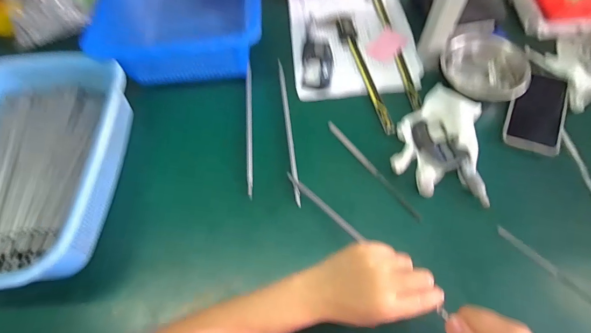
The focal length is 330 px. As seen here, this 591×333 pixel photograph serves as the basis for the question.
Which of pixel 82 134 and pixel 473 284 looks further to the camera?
pixel 82 134

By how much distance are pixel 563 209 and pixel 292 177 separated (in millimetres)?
389

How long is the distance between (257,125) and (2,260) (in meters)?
0.373

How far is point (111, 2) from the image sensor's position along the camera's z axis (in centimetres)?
57.0

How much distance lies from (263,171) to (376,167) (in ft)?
0.547

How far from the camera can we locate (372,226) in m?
0.446

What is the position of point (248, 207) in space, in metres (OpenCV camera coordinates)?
(-0.066, 0.058, 0.467)

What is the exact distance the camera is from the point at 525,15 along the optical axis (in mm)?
594

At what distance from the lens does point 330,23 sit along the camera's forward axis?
62.2 centimetres

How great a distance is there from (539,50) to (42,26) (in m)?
0.915

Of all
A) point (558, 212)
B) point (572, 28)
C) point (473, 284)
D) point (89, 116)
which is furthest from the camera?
point (572, 28)

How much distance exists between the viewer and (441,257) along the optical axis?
438mm

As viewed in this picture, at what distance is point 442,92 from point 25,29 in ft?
2.509

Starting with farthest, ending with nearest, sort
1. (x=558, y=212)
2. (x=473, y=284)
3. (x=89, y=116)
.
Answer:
(x=89, y=116)
(x=558, y=212)
(x=473, y=284)

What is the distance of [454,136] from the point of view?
1.573 feet

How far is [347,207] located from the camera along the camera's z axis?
458 millimetres

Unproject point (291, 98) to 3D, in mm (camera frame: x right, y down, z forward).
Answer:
(-7, -114, 554)

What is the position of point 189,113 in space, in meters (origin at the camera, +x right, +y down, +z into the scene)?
(-0.177, -0.088, 0.546)

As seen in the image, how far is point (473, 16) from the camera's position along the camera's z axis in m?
0.518

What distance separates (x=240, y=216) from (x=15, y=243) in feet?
0.902

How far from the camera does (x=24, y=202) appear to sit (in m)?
0.450

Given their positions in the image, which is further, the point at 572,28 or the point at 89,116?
the point at 572,28

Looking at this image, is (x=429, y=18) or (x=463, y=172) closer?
(x=463, y=172)
